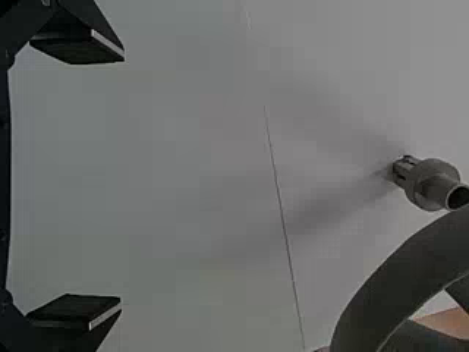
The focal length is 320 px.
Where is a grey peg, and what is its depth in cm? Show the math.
Pixel: (434, 184)
Edge pixels: (432, 159), (432, 210)
Span in pixels = 210 − 159 = 51 px
Physical span ≈ 6.6 cm
Distance = focal length × physical span / span in pixels = 320 × 6.6 / 51 = 41.4 cm
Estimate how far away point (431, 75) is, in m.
0.45
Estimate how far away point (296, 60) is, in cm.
41.3
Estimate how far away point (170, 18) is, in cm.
37.7
